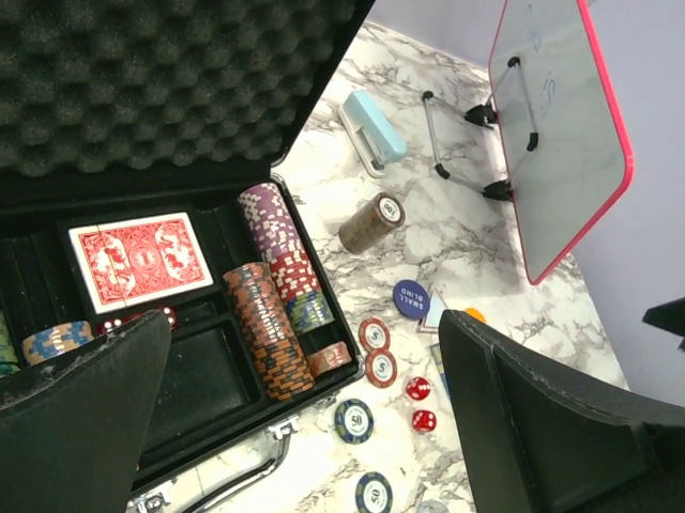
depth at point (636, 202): 78.6 centimetres
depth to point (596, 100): 45.1 centimetres
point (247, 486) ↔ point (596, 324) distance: 65.9 centimetres
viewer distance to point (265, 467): 35.4 centimetres
